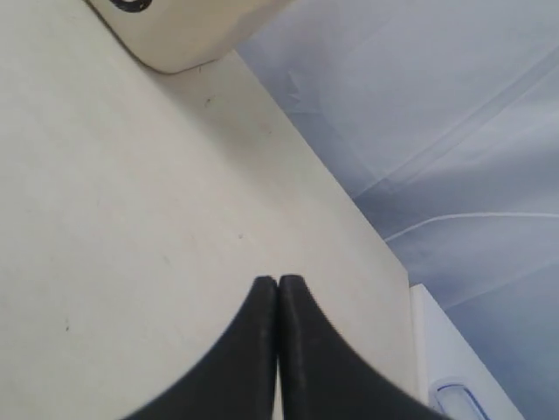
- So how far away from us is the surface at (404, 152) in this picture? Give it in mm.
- 767 mm
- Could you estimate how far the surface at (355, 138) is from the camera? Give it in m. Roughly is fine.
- 0.78 m
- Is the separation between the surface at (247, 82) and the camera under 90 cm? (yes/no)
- yes
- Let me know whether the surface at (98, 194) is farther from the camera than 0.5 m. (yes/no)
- no
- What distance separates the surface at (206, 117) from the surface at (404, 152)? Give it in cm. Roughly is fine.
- 41 cm
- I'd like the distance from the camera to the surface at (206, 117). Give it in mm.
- 492 mm
